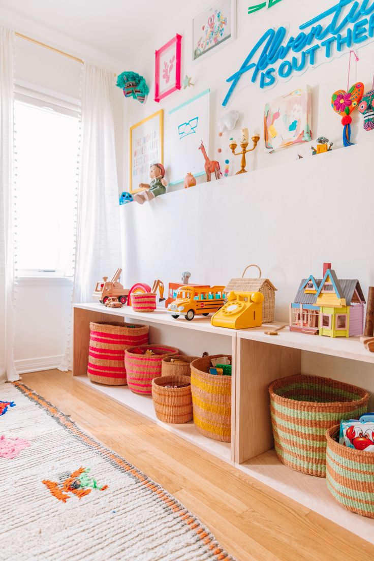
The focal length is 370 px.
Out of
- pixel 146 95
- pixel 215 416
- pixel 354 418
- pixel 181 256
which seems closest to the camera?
pixel 354 418

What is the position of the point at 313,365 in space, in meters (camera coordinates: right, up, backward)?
(0.53, -0.36, -1.55)

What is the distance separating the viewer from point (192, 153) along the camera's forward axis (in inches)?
88.6

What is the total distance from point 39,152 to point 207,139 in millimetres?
1294

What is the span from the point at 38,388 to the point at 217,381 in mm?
1293

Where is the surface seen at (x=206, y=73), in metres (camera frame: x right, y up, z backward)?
(0.12, 1.22, -2.18)

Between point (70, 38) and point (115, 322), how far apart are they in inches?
82.0

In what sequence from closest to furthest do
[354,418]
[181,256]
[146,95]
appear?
[354,418]
[181,256]
[146,95]

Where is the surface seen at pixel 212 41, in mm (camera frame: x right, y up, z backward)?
(148, 1377, -2131)

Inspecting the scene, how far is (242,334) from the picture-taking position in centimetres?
129

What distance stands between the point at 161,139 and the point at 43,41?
110 centimetres

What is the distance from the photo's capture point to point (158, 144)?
2.56m

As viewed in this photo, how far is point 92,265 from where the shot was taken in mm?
2697

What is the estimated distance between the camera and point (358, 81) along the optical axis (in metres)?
1.46

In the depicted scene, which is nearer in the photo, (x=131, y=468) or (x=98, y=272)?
(x=131, y=468)

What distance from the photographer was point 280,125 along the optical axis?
1.73 metres

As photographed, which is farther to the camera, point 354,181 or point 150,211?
point 150,211

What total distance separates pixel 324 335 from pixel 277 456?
1.62 ft

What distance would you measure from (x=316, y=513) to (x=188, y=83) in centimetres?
227

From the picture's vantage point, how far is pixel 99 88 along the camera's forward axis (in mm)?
2795

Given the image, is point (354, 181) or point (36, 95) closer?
point (354, 181)

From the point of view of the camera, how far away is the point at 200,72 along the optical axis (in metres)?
2.22

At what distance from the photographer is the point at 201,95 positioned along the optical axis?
85.8 inches
